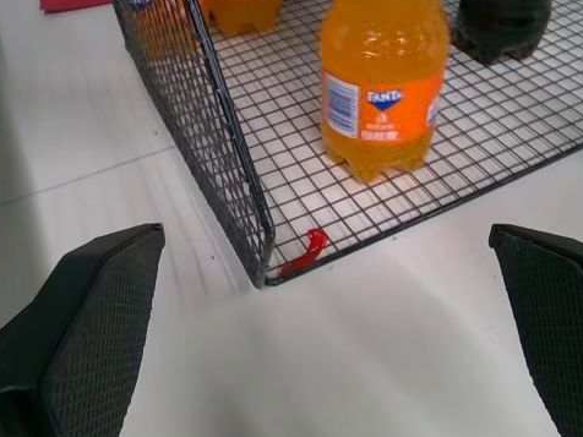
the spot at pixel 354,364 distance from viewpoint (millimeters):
211
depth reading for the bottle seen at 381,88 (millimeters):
221
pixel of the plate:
Not visible
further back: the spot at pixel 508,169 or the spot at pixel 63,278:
spot at pixel 508,169
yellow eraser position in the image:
Yellow eraser not visible
